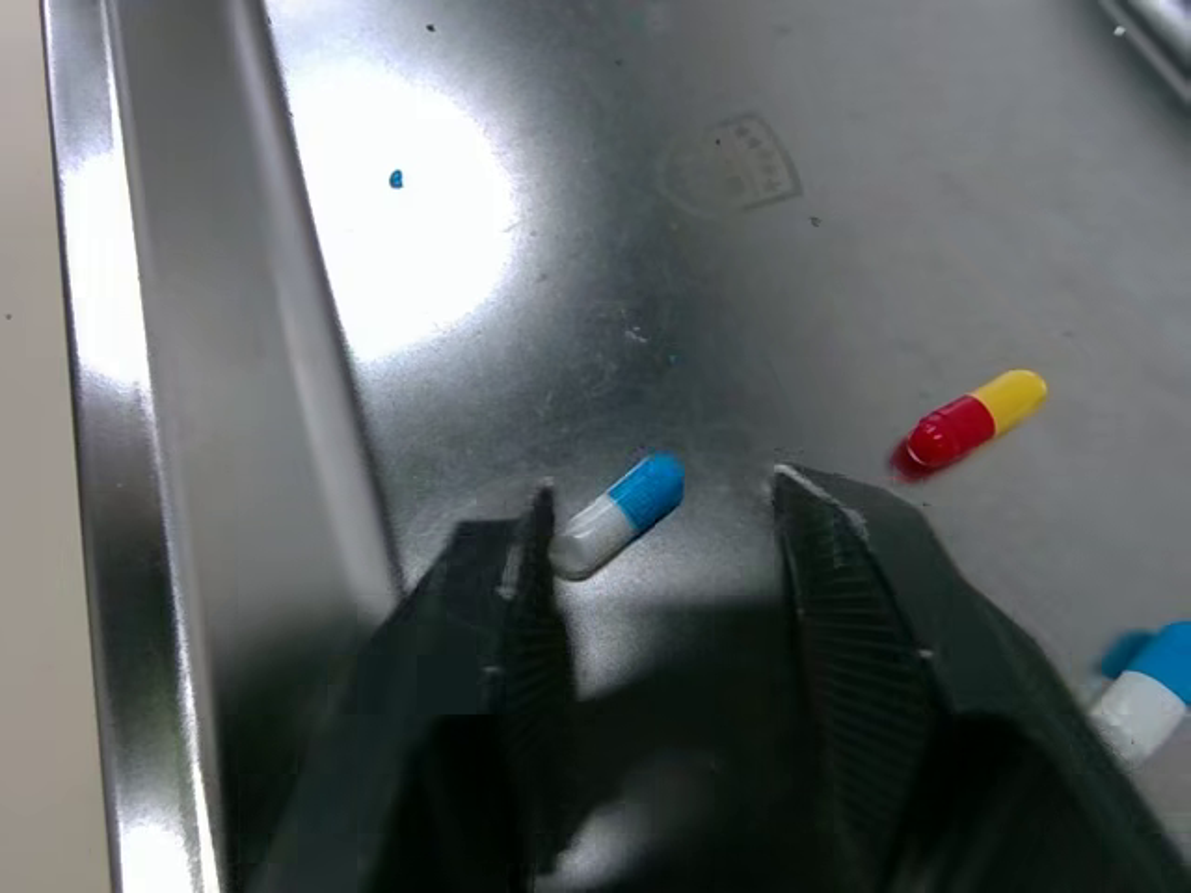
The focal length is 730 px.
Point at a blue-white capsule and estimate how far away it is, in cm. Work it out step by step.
Position in the image: (622, 514)
Opposite edges: (556, 566), (681, 466)
Size in the image = √((681 − 556)² + (566 − 466)²) = 160 px
Actual size ≈ 2.3 cm
Depth = focal length × actual size / size in the image = 730 × 2.3 / 160 = 10.5 cm
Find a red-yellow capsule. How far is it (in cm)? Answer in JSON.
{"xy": [972, 423], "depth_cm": 10.4}
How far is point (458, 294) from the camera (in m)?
0.115
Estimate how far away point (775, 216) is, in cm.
12.1
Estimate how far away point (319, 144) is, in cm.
12.7
